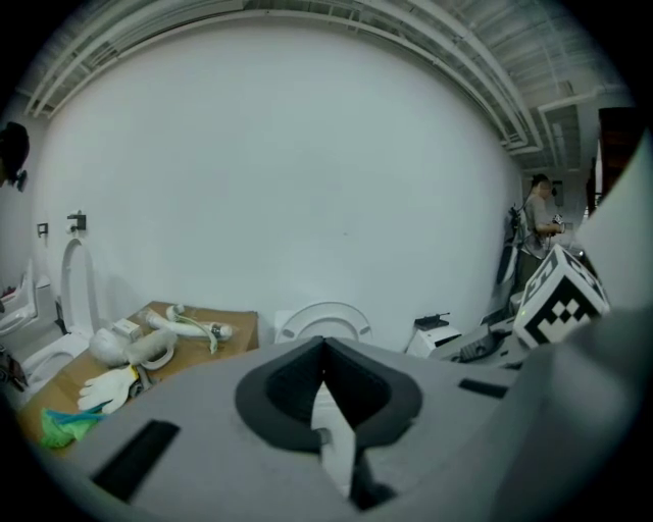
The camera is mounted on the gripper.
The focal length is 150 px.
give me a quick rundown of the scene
A wrist or gripper camera with a fisheye view looks at a room with a large plain white wall and exposed pipes along the ceiling. There are white toilets with raised lids or seats, and a brown surface on the left holding gloves, pipe-like parts and a green item. A person is in the background on the right.
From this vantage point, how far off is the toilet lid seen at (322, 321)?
49.3 cm.
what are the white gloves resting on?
the brown surface on the left
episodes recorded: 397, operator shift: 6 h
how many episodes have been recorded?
397 episodes
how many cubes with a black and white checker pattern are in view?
There is one patterned cube.
